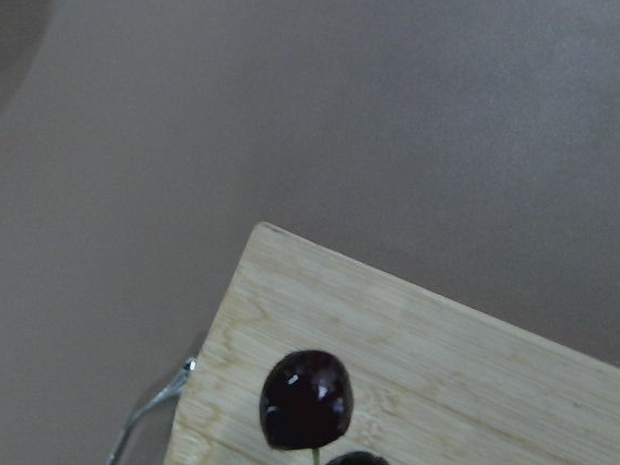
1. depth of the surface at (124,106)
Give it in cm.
24.1 centimetres or so.
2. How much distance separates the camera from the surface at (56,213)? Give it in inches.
It's roughly 9.3 inches from the lens.
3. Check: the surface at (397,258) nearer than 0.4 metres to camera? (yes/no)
Yes.
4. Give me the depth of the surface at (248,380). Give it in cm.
The camera is 20.0 centimetres from the surface at (248,380).
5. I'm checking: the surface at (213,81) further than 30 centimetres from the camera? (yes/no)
No.
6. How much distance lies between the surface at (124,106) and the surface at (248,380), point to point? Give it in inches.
They're about 5.5 inches apart.
